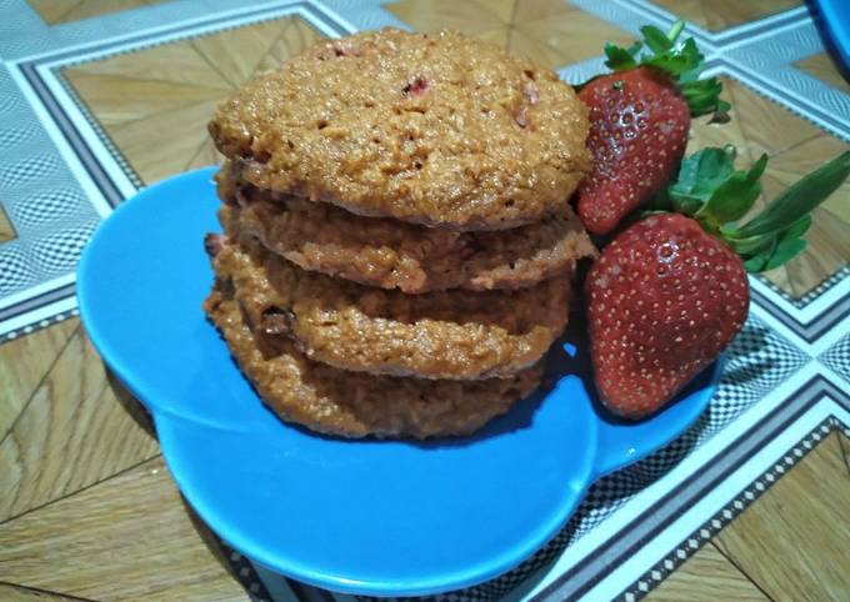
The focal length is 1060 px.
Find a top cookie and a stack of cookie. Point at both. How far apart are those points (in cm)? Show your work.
Top cookie: at (411, 130), depth ≈ 19.6 cm
Stack of cookie: at (396, 232), depth ≈ 19.8 cm
Offset in the image plane ≈ 1.9 cm
Depth offset = 19.8 − 19.6 = 0.2 cm
Straight-line distance = √(offset in the image plane² + depth offset²) = √(1.9² + 0.2²) = 1.9 cm
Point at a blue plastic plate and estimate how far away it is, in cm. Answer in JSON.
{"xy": [338, 478], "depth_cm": 20.7}
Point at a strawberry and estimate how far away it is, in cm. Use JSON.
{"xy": [641, 124], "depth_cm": 21.7}
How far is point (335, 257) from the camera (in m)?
0.198
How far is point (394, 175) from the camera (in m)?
0.192
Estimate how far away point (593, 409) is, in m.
0.224
